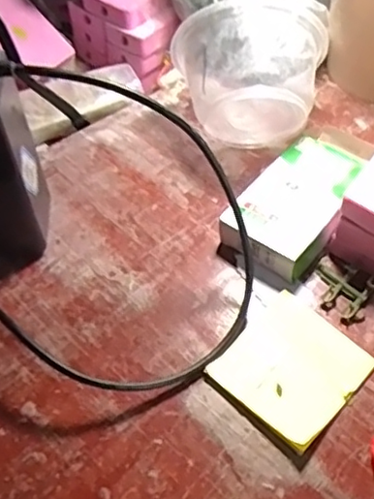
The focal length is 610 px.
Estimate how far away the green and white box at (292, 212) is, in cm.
42.5
